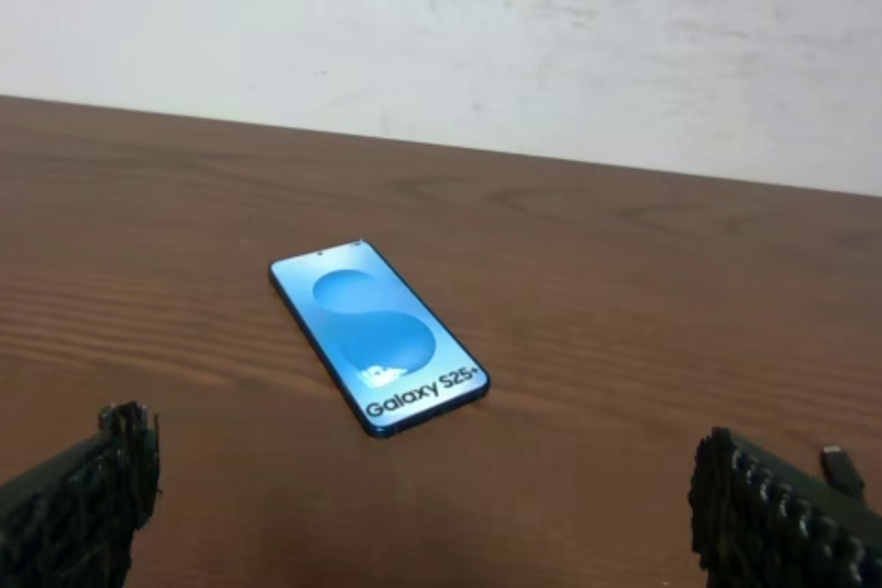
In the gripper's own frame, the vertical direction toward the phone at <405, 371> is down.
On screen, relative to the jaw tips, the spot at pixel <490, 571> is lower.
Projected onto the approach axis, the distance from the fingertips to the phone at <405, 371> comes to 19.8 cm.
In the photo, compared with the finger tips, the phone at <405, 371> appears higher.
